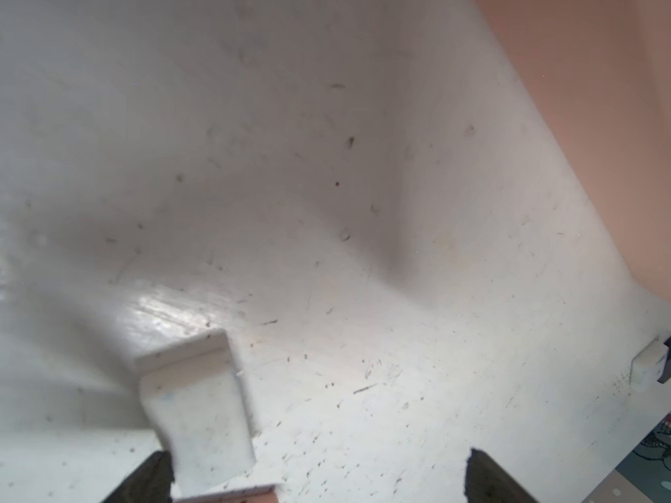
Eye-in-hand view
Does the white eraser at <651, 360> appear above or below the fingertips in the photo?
Above.

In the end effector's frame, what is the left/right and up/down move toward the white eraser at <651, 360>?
Right by 25.9cm, down by 8.3cm.

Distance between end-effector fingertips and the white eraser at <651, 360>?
Approx. 30.6cm.

